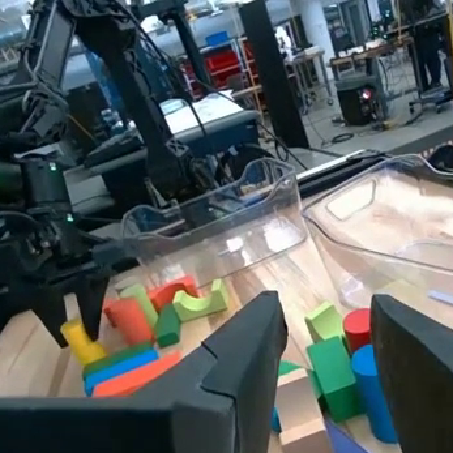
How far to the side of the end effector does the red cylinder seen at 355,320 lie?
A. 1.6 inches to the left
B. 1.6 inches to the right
B
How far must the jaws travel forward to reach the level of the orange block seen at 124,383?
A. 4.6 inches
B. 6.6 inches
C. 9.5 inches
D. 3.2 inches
C
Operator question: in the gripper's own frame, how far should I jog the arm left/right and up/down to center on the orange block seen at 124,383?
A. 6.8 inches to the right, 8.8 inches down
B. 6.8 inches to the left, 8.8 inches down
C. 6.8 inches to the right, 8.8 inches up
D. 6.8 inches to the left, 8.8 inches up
B
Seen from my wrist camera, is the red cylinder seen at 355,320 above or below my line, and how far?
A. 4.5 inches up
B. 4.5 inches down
B
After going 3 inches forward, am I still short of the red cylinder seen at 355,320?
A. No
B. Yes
B
